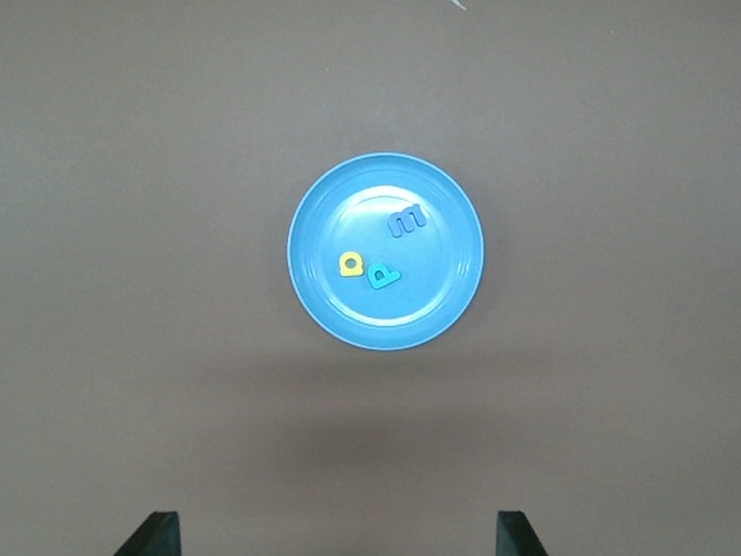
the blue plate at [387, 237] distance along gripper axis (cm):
40.2
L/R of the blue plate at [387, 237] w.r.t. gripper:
right
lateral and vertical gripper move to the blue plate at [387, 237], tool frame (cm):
right: 2.3, up: 11.3
